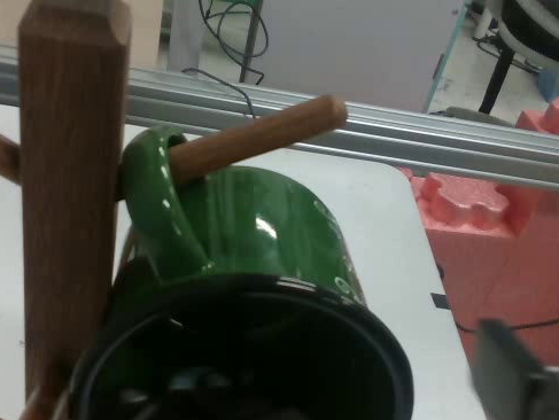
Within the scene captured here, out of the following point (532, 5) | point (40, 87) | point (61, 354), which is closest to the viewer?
point (40, 87)

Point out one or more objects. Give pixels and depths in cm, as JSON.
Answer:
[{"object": "mug tree", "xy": [66, 175], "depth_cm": 16.7}, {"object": "green mug", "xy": [256, 288], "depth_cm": 16.6}]

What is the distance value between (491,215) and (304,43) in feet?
1.326

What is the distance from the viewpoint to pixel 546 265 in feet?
3.866

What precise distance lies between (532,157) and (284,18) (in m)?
0.416

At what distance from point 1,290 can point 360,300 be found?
15.15 inches

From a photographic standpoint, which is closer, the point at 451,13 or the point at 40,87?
the point at 40,87

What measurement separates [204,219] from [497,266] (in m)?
1.057

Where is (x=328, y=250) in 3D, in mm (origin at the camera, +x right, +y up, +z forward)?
(14, -12, 202)

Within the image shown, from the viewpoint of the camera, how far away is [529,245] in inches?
45.22

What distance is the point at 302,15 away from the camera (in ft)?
3.519

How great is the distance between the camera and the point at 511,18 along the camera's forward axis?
1.593 meters

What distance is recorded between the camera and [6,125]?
67.5 centimetres

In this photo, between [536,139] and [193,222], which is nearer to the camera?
[193,222]

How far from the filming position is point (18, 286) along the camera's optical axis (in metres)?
0.508

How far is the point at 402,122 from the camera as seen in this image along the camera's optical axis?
3.088 feet

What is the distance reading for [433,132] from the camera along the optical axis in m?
0.938

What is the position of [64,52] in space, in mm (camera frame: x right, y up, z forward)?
(-46, 34, 149)
